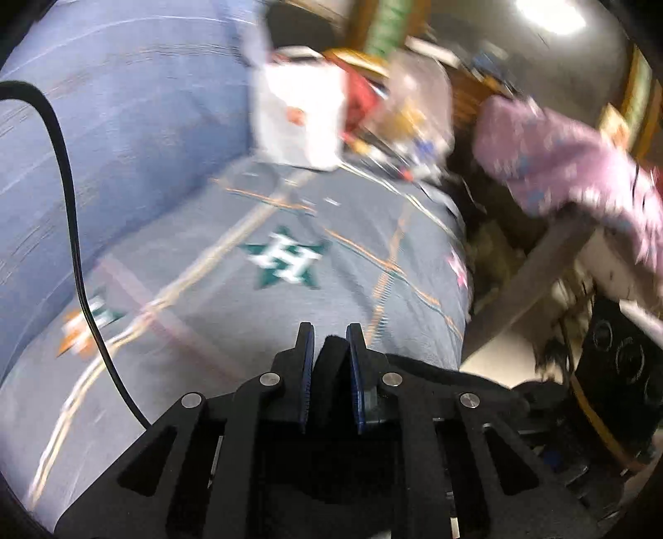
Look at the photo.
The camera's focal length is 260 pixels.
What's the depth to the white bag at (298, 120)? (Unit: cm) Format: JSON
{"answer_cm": 40.6}

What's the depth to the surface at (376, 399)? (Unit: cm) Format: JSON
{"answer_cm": 7.1}

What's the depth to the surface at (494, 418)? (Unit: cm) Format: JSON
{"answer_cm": 5.4}

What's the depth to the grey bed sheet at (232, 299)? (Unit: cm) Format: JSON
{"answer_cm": 25.0}

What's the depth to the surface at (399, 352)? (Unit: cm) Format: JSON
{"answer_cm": 26.2}

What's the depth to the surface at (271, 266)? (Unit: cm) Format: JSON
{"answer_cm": 29.0}

